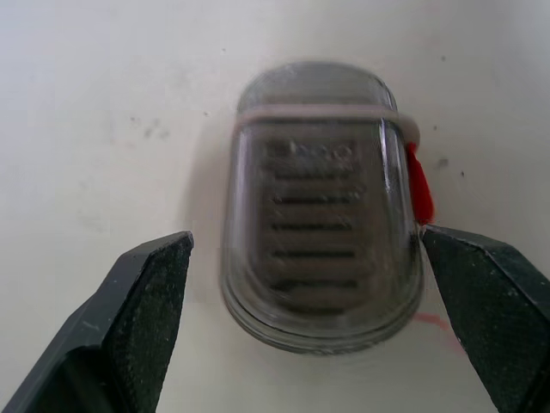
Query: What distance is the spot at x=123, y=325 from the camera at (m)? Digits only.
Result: 0.06
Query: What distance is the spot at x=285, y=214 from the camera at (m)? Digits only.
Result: 0.10
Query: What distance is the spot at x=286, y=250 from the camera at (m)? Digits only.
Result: 0.09
